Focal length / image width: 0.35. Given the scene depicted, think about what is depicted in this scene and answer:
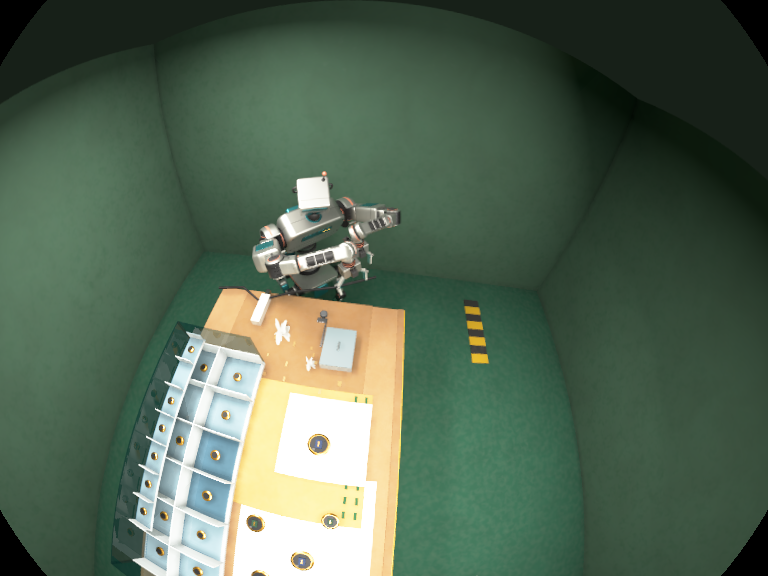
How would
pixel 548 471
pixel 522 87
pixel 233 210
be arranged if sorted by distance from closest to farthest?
pixel 522 87 → pixel 548 471 → pixel 233 210

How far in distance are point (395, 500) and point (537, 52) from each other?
2752 millimetres

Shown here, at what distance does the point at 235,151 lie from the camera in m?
1.853

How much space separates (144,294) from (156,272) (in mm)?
261

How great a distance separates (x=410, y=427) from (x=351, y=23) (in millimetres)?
2869

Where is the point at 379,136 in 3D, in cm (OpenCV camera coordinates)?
(-3.4, -113.4, 178.2)

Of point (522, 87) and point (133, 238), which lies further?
point (133, 238)

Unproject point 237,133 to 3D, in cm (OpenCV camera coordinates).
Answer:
(-121.7, -128.3, 173.0)

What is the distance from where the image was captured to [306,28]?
1.141 metres

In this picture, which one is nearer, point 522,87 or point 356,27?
point 356,27

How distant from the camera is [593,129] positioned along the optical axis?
4.699 feet

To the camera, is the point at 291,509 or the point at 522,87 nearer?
the point at 291,509

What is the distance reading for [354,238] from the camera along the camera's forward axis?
1263 millimetres

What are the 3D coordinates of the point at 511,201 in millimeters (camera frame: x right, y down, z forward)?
(1121, -761, 2085)

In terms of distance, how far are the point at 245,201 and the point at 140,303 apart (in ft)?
4.681

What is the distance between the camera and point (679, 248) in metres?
0.972

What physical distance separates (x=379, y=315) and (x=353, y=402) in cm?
54.6

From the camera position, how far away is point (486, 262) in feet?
8.665

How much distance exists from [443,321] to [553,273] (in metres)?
1.421

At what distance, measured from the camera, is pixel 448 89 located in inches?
57.60

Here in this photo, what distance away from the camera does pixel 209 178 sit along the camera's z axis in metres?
2.034

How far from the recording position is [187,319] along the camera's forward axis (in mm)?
2121

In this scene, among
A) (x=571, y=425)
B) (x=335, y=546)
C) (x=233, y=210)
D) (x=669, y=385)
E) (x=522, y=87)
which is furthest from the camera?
(x=233, y=210)
